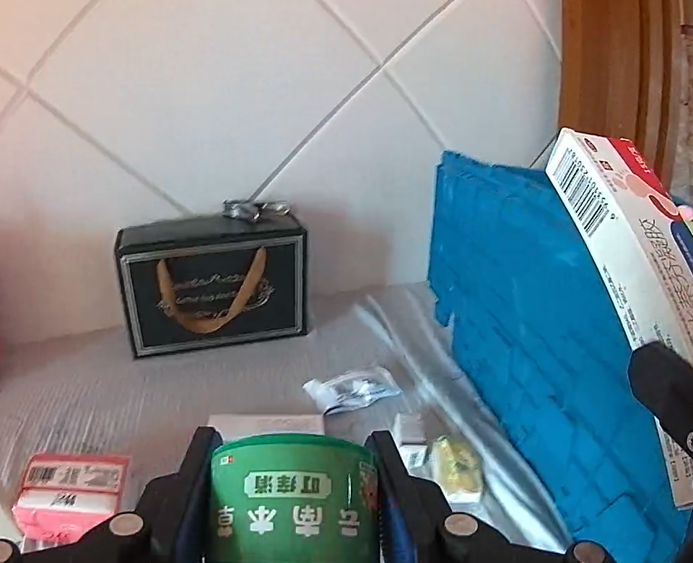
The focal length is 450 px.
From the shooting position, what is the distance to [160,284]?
1.874 ft

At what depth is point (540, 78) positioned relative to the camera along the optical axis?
87.4cm

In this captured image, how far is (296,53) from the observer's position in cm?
65.6

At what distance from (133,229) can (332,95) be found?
1.289 ft

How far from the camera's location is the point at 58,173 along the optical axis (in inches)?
22.19

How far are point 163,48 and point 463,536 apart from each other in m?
0.702

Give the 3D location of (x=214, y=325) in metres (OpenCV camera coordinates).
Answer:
(-0.191, 0.062, 0.620)

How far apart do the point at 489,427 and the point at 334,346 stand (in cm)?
27.2

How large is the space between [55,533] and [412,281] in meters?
0.777

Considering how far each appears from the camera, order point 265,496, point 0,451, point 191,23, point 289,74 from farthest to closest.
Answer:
point 289,74
point 191,23
point 0,451
point 265,496

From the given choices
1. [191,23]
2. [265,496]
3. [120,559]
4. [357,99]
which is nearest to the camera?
[120,559]

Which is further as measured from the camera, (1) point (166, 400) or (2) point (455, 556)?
(1) point (166, 400)

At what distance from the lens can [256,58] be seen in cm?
63.3

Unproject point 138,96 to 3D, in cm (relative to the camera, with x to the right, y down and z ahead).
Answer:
(-30.3, -29.0, 57.8)

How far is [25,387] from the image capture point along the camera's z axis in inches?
20.15

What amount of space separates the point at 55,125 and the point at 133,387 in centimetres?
41.6

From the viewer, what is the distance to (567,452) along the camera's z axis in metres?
0.314

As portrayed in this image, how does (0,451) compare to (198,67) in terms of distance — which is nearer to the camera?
(0,451)

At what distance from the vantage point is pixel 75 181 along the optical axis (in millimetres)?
580

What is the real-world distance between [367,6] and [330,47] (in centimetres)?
10.7

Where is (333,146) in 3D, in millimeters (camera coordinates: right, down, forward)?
(-18, -233, 746)

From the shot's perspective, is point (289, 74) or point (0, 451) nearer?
point (0, 451)

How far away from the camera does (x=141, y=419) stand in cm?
49.2
